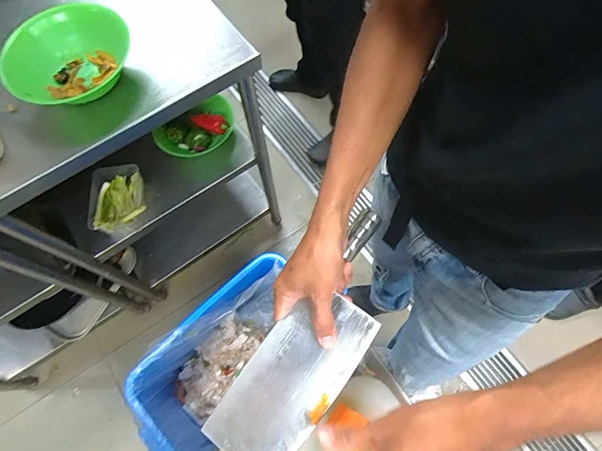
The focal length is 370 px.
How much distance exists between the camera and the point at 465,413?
300 millimetres

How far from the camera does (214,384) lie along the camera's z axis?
2.887 ft

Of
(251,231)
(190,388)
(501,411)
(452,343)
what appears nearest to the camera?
(501,411)

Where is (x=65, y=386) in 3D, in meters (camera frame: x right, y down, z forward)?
(-0.777, 0.532, 1.212)

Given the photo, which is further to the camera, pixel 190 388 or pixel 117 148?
pixel 190 388

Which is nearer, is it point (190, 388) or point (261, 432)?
point (261, 432)

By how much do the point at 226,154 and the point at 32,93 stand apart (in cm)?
46.2

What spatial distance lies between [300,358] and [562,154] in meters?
0.323

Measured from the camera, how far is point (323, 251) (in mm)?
407

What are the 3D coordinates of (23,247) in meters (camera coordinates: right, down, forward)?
(-0.564, 0.044, 0.751)

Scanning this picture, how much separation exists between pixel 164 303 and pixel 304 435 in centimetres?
106.0

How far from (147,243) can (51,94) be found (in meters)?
0.655

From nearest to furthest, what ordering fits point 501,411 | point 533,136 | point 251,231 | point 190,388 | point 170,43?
1. point 533,136
2. point 501,411
3. point 190,388
4. point 170,43
5. point 251,231

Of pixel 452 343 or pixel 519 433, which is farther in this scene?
pixel 452 343

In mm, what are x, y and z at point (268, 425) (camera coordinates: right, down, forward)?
(-35, 218, 397)

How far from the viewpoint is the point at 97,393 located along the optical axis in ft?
3.908

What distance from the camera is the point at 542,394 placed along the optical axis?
0.285 metres

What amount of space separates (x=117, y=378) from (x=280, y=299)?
107.8cm

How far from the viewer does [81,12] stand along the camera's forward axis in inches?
25.06

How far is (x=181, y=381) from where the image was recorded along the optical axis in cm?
92.3

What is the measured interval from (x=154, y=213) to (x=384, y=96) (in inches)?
28.49

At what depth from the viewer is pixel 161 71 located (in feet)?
3.653

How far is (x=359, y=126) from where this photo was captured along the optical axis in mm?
400
